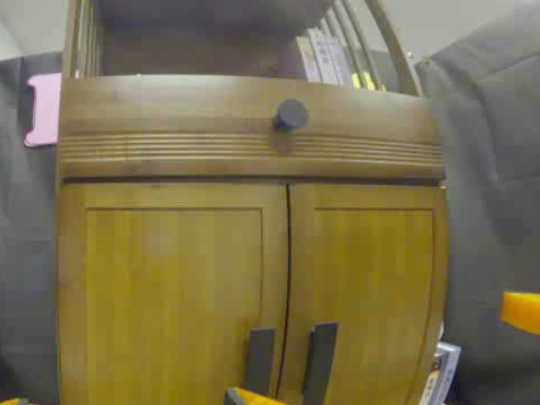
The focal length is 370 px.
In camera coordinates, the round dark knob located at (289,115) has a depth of 34.3 cm.
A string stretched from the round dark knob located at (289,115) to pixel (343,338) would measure 25.5 cm.
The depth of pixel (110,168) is 29.7 cm.
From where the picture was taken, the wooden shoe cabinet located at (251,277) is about 33.6 cm away.
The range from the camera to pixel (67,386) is 25.5 cm.
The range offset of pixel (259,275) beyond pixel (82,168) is 5.2 cm.
